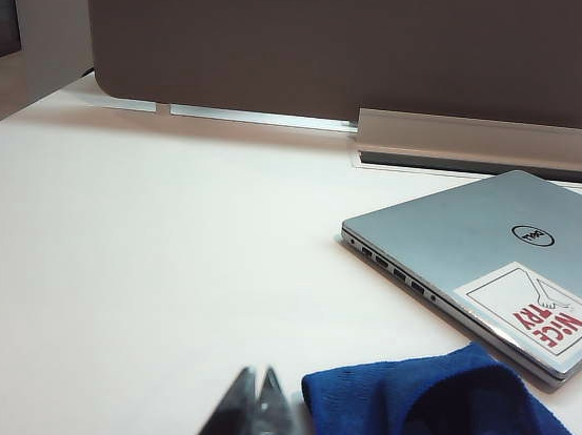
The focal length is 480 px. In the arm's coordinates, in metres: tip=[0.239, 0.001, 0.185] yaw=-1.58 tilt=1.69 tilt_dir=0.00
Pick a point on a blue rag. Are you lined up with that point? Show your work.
Blue rag: at (438, 405)
Where the gripper would land if lowered straight down: below the image
Gap right in the image ≈ 0.090 m
Gap up in the image ≈ 0.126 m
Image right, in the arm's axes = (cos(yaw), sin(yaw)) = (cos(-1.58), sin(-1.58)) = (-0.009, -1.000)
Image up, in the arm's axes = (-sin(yaw), cos(yaw)) = (1.000, -0.009)
Move = gap right · image right + gap up · image up = 0.090 · (-0.009, -1.000) + 0.126 · (1.000, -0.009) = (0.125, -0.091) m
Goal = tip + move = (0.239, 0.001) + (0.125, -0.091) = (0.364, -0.090) m
Length of the move = √(0.125² + (-0.091)²) = 0.155 m
Lined up (within 0.02 m)? 0.155 ≥ 0.02, so no
